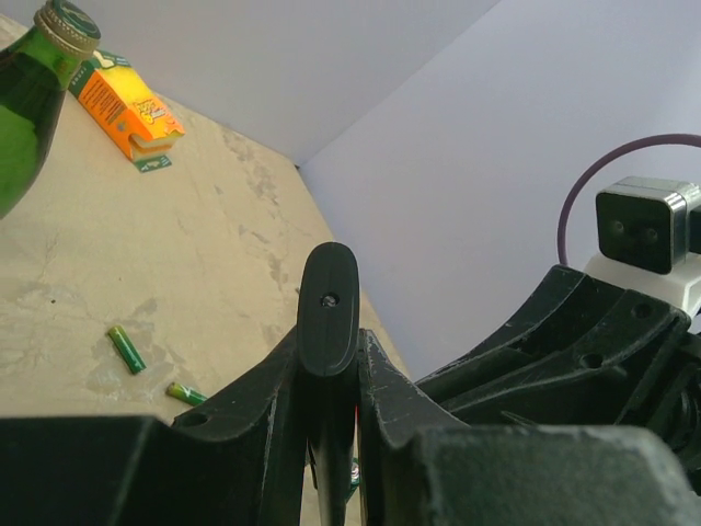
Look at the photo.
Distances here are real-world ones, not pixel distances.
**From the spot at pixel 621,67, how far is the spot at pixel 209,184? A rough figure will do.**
About 744 mm.

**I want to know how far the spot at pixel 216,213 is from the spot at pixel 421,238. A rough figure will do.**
Close to 445 mm.

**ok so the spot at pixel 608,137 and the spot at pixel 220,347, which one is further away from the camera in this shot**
The more distant is the spot at pixel 608,137.

